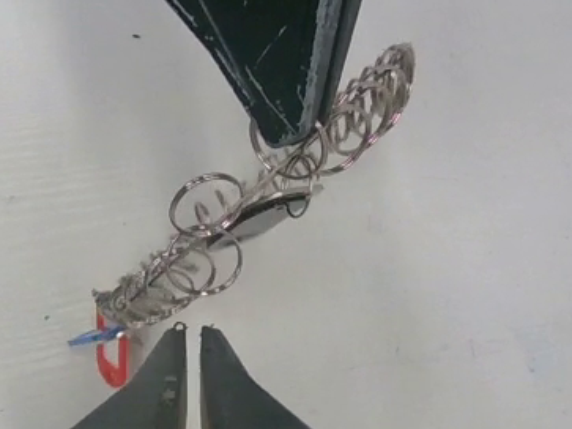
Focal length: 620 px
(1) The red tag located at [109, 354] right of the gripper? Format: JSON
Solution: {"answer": false}
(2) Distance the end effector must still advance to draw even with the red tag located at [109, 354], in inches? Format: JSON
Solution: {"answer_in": 3.0}
